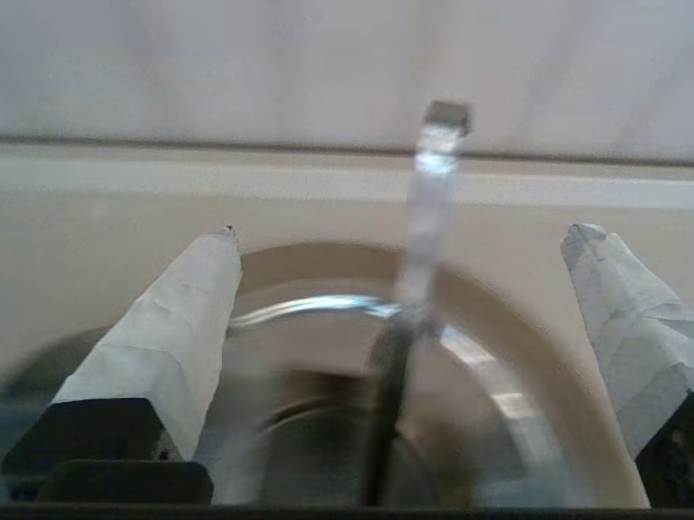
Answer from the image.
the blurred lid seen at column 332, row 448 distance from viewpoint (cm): 24.1
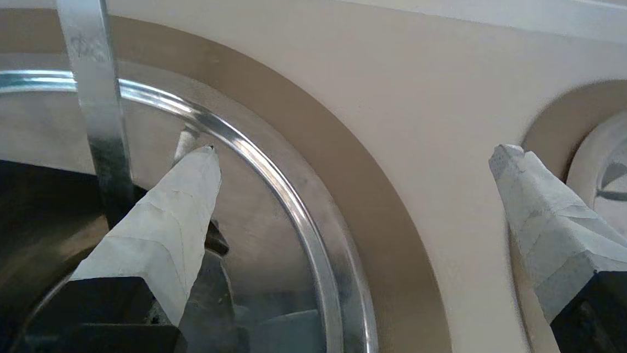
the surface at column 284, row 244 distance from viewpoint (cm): 15.2
